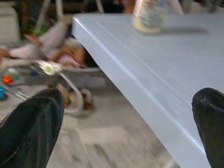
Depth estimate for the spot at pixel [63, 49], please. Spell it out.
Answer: one hundred twenty-two centimetres
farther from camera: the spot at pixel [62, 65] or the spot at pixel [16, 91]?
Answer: the spot at pixel [16, 91]
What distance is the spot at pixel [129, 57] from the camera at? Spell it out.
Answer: thirty-three centimetres
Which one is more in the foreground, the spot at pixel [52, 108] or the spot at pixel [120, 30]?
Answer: the spot at pixel [52, 108]
